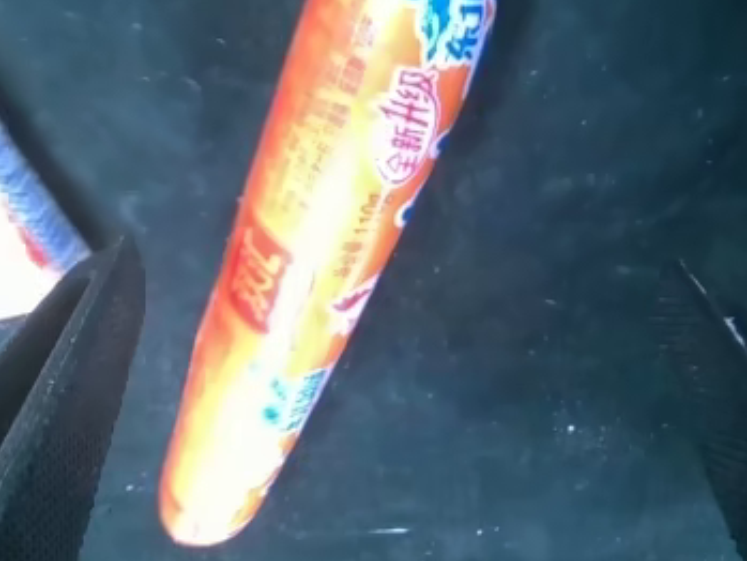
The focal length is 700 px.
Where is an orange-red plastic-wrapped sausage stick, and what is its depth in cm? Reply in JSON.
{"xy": [397, 22], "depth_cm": 9.5}
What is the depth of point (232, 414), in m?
0.15
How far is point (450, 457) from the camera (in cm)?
20.1
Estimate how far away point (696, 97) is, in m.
0.12
